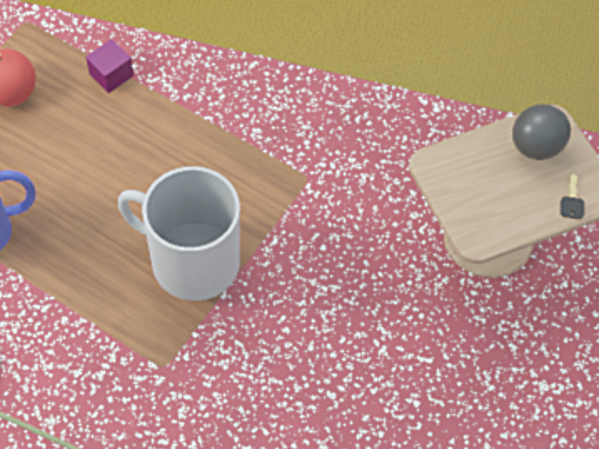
- Is distance camera to the ball @ (541, 132) smaller than 580 millimeters? (yes/no)
- No.
- Is distance camera to the block @ (110, 65) smaller than 2300 millimeters? (yes/no)
- Yes.
- Is distance camera to the spot at (451, 126) smaller than 600 millimeters? (yes/no)
- No.
- Is distance camera to the spot at (394, 34) smaller than 5700 millimeters? (yes/no)
- Yes.
- Is distance camera to the spot at (483, 114) smaller than 500 millimeters? (yes/no)
- No.
- Is distance camera to the spot at (514, 117) smaller than 2000 millimeters? (yes/no)
- Yes.
- Tell me how far into the scene the spot at (264, 374) sits, measured from the camera. Tell me briefly.
- About 948 millimeters from the camera.
- need distance the ball @ (541, 132) to the spot at (483, 114)
Tell me briefly.
- It comes to 208 millimeters.
